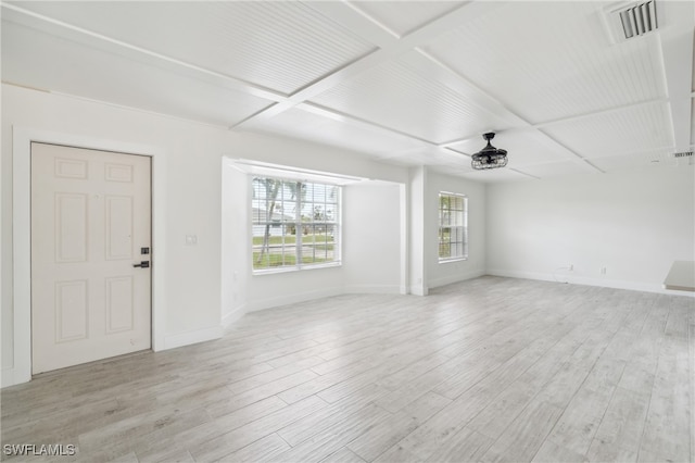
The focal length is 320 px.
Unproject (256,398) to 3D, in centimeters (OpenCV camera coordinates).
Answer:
(-73, 134, 254)

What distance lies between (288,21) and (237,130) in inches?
92.4

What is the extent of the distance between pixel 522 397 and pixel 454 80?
263 centimetres

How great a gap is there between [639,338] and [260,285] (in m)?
5.24

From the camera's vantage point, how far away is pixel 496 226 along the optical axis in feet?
29.1

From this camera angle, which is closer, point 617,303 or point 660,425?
point 660,425

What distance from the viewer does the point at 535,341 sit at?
3795mm

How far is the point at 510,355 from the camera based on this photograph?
3.38 meters

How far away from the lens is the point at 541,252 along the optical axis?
26.5 feet

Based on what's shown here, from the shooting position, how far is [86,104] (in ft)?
10.0

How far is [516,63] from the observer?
2371mm

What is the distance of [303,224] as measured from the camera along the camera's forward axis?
5910 millimetres

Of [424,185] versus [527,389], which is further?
[424,185]

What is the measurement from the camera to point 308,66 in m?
2.40

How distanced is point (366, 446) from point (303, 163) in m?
3.61

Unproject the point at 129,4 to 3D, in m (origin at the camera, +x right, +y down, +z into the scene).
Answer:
(-1.20, -1.25, 1.75)

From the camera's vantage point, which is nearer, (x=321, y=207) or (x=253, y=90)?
(x=253, y=90)

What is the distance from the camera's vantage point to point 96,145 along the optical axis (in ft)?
10.3

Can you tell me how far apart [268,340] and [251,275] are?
1.59 meters

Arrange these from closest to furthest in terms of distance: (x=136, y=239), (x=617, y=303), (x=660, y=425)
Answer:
(x=660, y=425)
(x=136, y=239)
(x=617, y=303)

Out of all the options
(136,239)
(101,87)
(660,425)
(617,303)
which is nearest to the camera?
(660,425)

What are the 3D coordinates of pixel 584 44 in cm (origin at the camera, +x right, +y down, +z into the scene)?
(158, -125, 211)

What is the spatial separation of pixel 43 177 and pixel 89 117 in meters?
0.69
